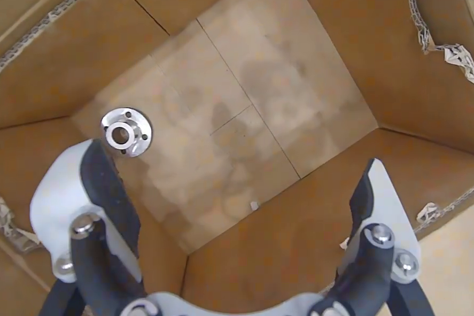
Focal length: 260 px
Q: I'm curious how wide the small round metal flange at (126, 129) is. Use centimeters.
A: about 5.8 centimeters
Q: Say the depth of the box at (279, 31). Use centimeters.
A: about 28.0 centimeters
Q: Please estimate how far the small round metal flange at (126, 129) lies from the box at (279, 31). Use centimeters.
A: about 20.1 centimeters
